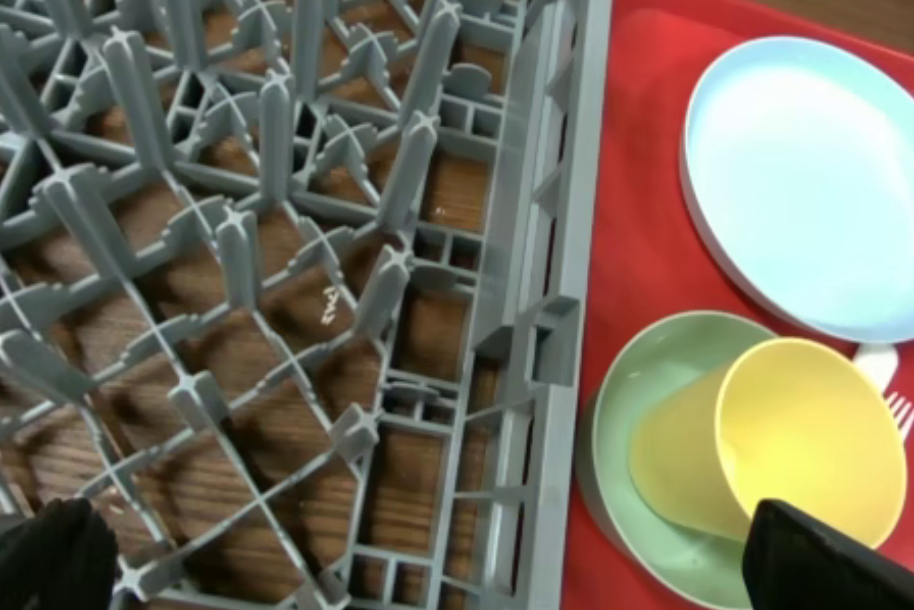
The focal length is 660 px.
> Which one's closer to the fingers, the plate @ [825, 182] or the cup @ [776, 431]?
the cup
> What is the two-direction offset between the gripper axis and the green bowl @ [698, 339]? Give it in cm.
12.1 centimetres right, then 7.5 centimetres down
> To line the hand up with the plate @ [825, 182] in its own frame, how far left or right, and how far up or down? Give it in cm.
22.8 centimetres right, then 3.4 centimetres down
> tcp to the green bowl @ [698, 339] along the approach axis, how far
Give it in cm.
18.9 centimetres
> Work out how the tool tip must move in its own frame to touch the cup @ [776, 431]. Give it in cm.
14.4 centimetres right, then 9.6 centimetres down, then 15.0 centimetres forward
